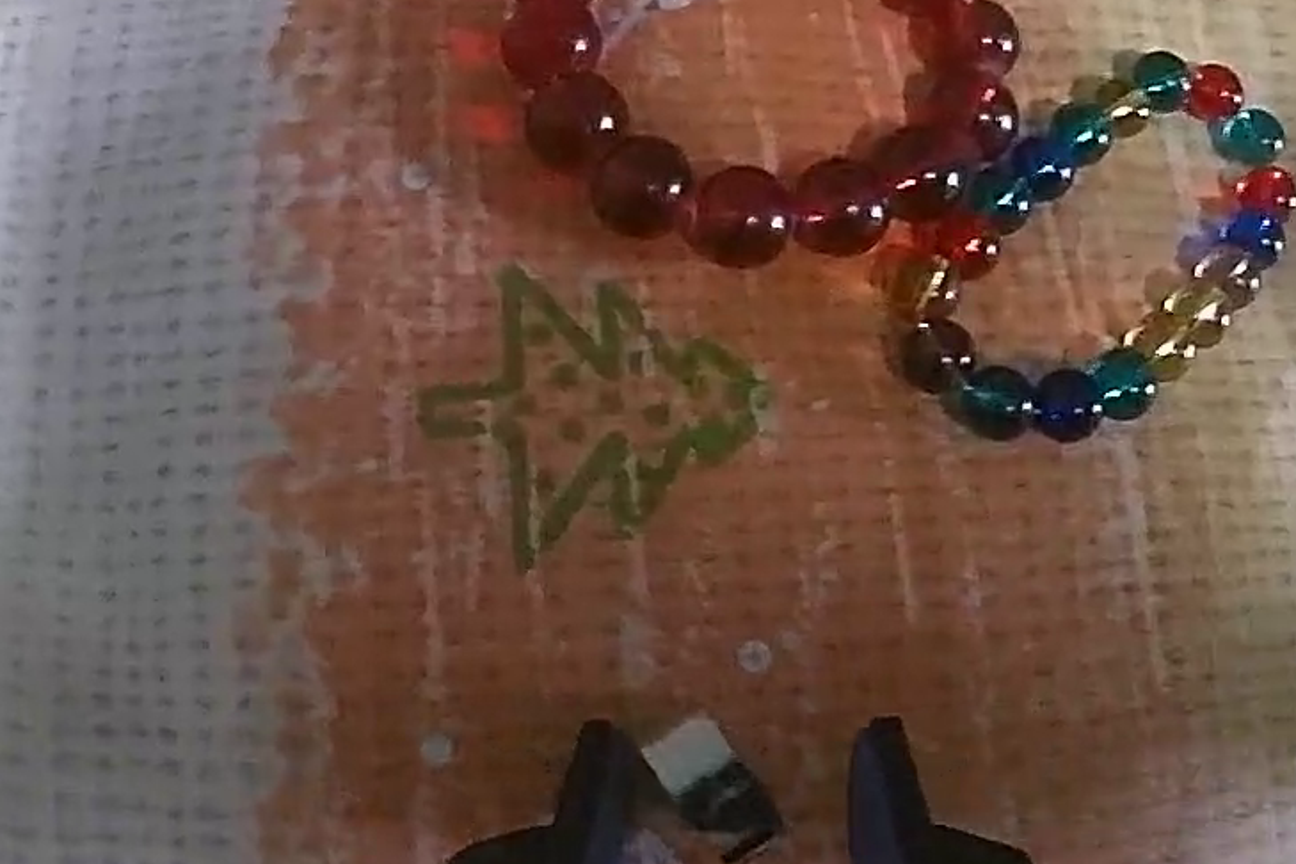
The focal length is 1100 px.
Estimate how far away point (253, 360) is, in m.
0.126
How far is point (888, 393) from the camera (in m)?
0.139
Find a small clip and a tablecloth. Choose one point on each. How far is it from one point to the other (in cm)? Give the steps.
Small clip: at (715, 815), depth ≈ 12.4 cm
Tablecloth: at (9, 388), depth ≈ 12.0 cm
Offset in the image plane ≈ 10.6 cm
Depth offset = 12.4 - 12.0 = 0.4 cm
Total distance = √(offset in the image plane² + depth offset²) = √(10.6² + 0.4²) = 10.6 cm
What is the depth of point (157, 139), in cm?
13.0
